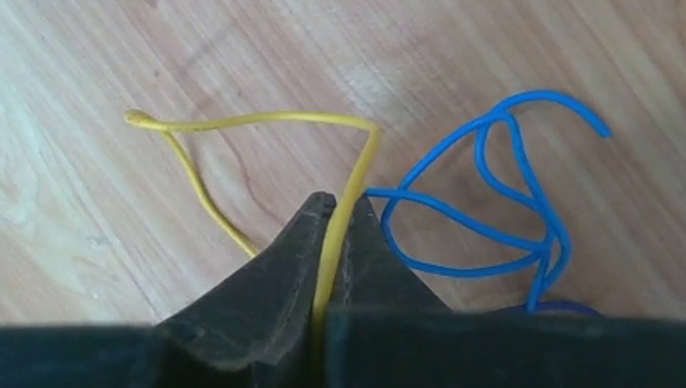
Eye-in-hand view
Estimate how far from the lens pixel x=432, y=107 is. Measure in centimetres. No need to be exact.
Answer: ~15 centimetres.
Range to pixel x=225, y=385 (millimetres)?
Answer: ~46 millimetres.
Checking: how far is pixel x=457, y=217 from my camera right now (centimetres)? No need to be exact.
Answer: ~16 centimetres.
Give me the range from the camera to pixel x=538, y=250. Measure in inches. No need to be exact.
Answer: ~6 inches.
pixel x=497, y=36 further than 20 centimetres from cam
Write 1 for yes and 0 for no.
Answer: 0
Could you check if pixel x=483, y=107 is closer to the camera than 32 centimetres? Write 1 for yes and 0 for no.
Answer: 1
